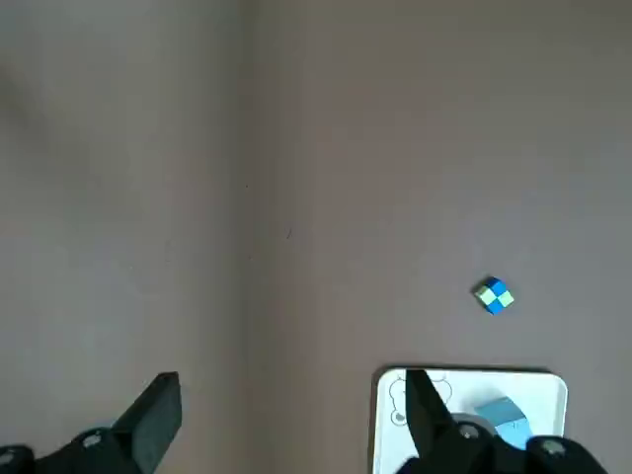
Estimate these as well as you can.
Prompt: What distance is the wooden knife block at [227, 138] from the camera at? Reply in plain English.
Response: I don't see any wooden knife block in this image.

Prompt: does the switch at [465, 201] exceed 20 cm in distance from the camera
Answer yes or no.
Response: This photo doesn't show any switch.

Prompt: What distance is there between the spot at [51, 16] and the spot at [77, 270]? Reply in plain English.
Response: Close to 38.8 cm.

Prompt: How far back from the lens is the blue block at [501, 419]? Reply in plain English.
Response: 58.2 cm from the camera.

